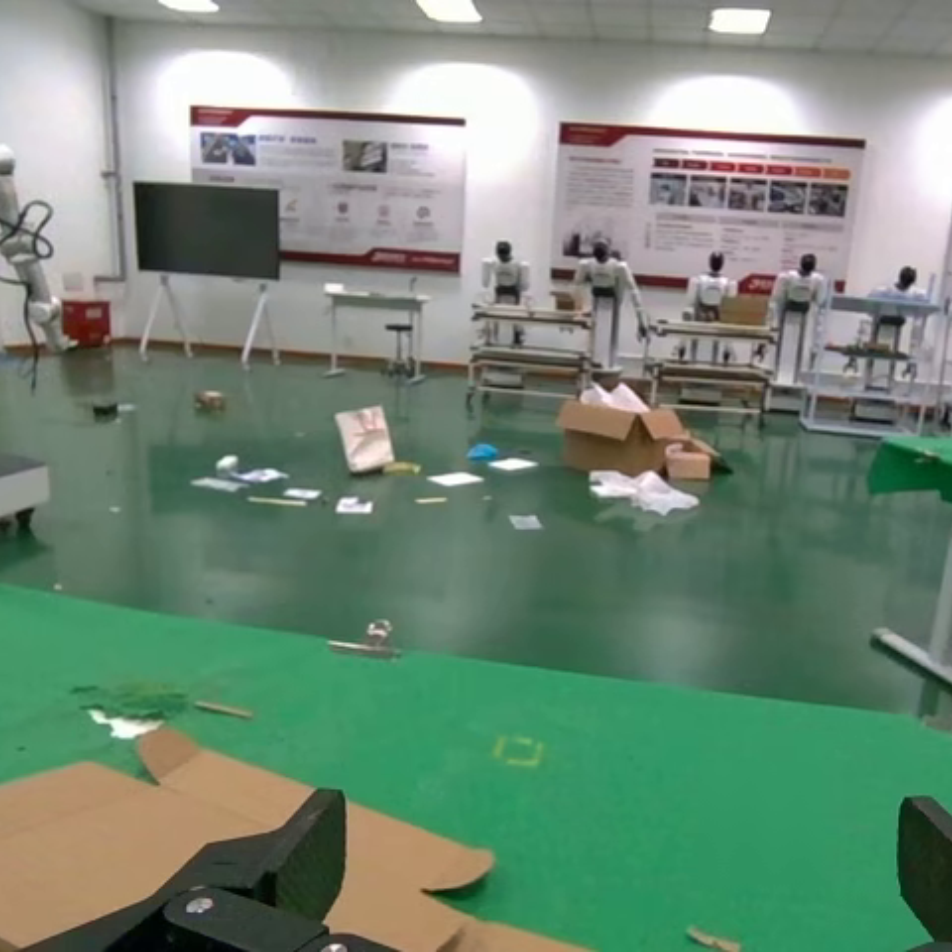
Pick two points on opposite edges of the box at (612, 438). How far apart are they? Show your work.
Actual span ≈ 60.6 cm
Edge pixels: (564, 434), (667, 444)
Span in the image = √((667 − 564)² + (444 − 434)²) = 103 px
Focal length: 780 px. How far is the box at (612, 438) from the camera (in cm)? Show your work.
Distance = focal length × actual span ÷ span in the image = 780 × 60.6 ÷ 103 = 458.9 cm
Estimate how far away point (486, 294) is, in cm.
720.6
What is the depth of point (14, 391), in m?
5.721
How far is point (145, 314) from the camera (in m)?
7.928
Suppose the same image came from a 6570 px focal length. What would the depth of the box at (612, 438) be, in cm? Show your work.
Distance = focal length × actual span ÷ span in the image = 6570 × 60.6 ÷ 103 = 3865.5 cm
